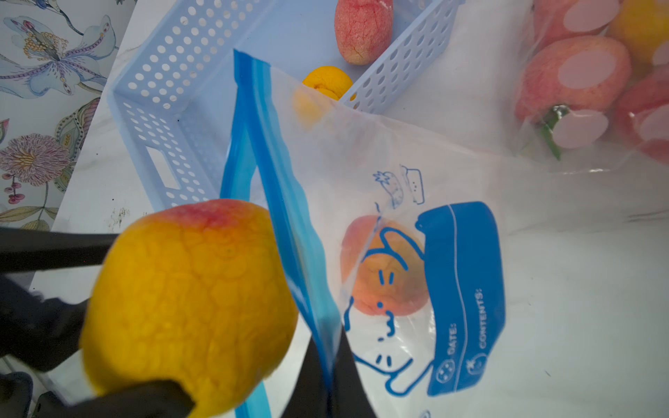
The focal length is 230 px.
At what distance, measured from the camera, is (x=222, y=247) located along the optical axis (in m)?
0.068

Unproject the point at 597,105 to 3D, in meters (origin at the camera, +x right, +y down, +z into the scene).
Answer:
(0.172, -0.056, 0.148)

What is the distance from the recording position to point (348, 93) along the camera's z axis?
183mm

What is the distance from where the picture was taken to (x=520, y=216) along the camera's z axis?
0.653 feet

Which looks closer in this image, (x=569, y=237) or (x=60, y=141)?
(x=569, y=237)

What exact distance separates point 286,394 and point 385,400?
4.08 inches

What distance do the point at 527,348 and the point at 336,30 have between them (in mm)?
314

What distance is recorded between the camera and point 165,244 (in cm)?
6.6

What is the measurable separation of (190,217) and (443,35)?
0.809 feet

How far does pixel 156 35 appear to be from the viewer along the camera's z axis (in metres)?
0.278

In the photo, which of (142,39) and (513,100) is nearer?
(513,100)

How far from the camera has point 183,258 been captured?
64mm

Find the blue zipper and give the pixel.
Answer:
(275, 181)

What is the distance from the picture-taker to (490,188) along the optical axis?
0.209m

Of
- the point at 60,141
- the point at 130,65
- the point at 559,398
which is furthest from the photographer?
the point at 60,141

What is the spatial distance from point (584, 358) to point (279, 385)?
0.862 feet

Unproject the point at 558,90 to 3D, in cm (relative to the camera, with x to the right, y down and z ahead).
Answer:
(16.0, -7.0, 16.1)

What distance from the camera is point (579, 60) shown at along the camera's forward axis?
156 mm
